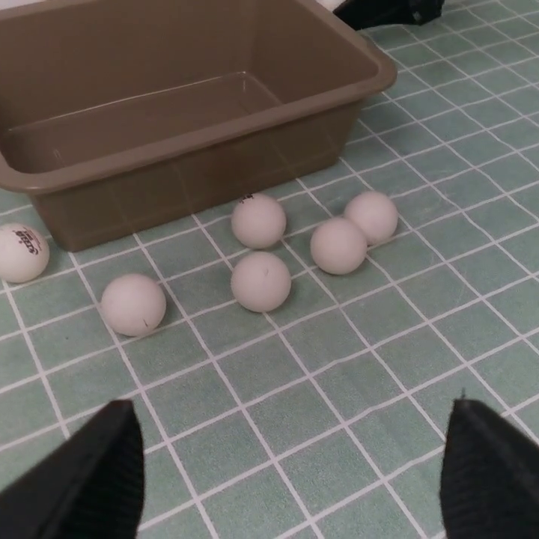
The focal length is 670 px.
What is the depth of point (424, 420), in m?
0.408
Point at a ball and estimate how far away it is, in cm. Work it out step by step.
Location: (16, 248)
Opposite edges: (3, 279), (29, 227)
Size in pixels = sqrt((29 - 3)^2 + (279 - 227)^2) = 58 px
Physical size: about 3.8 cm
Depth = focal length * physical size / size in pixels = 670 * 3.8 / 58 = 43.9 cm
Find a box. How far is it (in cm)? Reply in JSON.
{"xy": [145, 109], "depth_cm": 61.6}
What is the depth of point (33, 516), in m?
0.079
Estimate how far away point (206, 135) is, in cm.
44.6
